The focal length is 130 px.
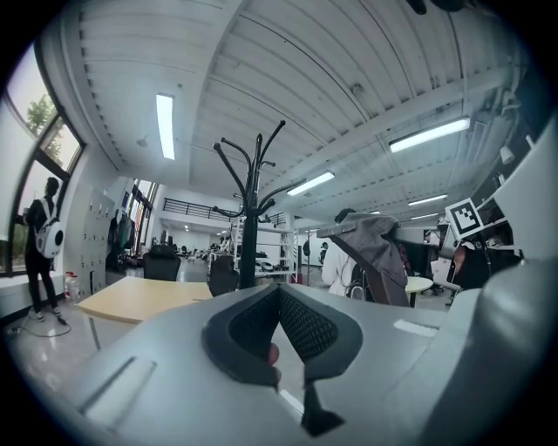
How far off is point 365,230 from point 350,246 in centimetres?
4.3

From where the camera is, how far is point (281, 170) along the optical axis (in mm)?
2617

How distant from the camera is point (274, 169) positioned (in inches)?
102.64

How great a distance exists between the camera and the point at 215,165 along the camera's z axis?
2.411m

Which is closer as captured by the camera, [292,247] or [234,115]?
[234,115]

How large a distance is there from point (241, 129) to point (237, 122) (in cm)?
13.1

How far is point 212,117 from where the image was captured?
1.368 metres

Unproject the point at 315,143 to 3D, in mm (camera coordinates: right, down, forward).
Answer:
(571, -1235, 1843)

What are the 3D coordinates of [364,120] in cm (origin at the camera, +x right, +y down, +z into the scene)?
(113.1, -134.6, 130.3)

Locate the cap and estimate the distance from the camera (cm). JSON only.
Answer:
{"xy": [370, 244], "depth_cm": 20.9}

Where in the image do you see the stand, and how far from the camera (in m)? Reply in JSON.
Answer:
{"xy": [250, 226], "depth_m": 0.433}

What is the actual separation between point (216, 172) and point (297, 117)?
208.1 cm

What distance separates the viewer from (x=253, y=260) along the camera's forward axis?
414 mm

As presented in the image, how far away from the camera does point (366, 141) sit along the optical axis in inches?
64.24

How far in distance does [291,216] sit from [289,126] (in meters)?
3.127

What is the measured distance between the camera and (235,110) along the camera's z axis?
51.46 inches

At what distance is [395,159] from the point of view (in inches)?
73.27

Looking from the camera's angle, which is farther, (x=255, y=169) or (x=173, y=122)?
(x=173, y=122)

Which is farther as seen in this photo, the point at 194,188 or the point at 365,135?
the point at 194,188
